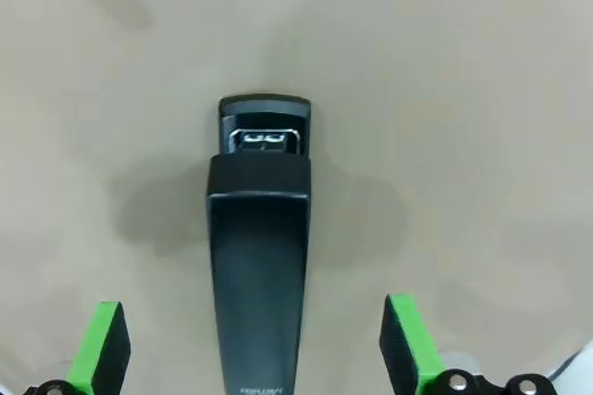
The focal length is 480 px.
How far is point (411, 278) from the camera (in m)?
0.195
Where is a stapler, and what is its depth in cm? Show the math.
Pixel: (261, 270)
Opposite edges: (210, 248), (307, 248)
Size in the image = 307 − 210 = 97 px
True size ≈ 2.7 cm
Depth = focal length × true size ÷ size in the image = 480 × 2.7 ÷ 97 = 13.4 cm
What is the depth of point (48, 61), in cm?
16.7
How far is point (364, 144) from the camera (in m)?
0.174
